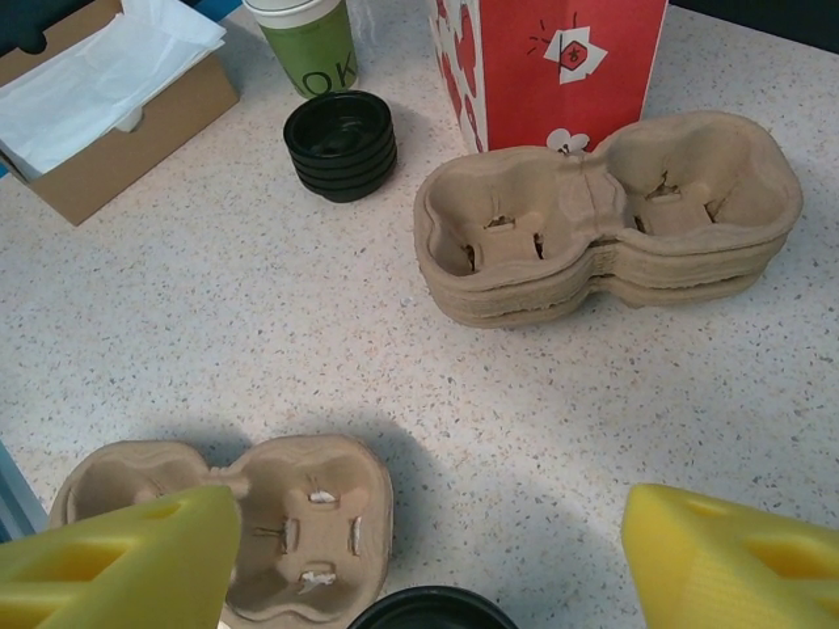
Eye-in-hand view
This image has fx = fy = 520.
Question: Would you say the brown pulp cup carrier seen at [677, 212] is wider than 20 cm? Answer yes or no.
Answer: no

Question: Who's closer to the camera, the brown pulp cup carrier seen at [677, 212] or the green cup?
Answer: brown pulp cup carrier

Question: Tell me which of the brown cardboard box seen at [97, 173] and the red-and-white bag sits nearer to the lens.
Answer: red-and-white bag

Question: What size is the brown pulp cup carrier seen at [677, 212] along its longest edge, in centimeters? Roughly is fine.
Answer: 21

